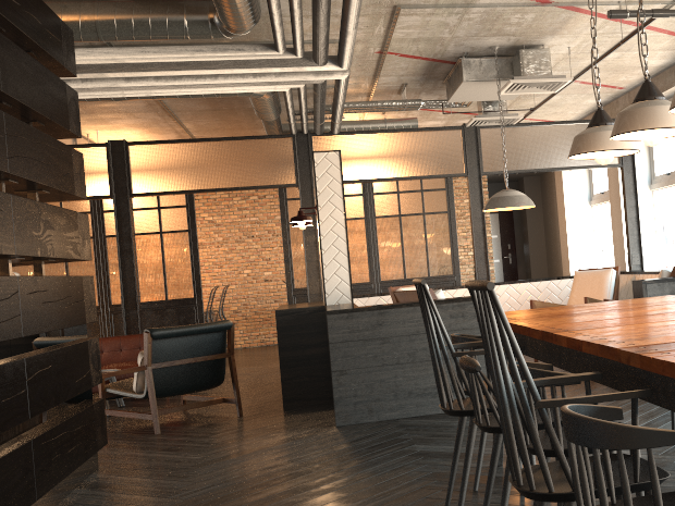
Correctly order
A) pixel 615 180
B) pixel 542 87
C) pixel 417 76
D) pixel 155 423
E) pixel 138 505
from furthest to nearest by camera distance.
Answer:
1. pixel 615 180
2. pixel 417 76
3. pixel 542 87
4. pixel 155 423
5. pixel 138 505

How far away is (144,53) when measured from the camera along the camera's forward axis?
6843 millimetres

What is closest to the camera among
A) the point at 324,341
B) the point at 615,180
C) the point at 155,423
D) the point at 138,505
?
the point at 138,505

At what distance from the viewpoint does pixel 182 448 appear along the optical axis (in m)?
6.45

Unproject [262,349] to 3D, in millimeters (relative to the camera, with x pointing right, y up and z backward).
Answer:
(-1081, -1508, -14688)

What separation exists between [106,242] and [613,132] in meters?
9.00

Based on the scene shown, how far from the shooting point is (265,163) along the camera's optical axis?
1082cm

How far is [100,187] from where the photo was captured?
35.3ft

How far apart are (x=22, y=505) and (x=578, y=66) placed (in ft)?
23.5

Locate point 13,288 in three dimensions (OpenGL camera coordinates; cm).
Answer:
(-144, -17, -462)

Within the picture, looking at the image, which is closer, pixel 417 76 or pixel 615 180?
pixel 417 76

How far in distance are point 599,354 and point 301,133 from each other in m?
8.34

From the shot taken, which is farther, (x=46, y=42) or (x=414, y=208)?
(x=414, y=208)

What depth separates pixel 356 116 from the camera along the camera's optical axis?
12.1 meters

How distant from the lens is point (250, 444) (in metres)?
6.28

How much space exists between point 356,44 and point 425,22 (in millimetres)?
861

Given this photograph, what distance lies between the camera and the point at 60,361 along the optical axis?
527 centimetres

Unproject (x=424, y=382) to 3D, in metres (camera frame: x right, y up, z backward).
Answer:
(0.63, -0.94, -6.58)

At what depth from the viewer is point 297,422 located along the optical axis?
6.97 metres

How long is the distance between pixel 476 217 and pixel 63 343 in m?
6.20

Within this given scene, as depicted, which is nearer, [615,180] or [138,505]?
[138,505]

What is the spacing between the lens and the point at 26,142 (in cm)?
503

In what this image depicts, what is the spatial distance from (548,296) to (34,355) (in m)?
6.48
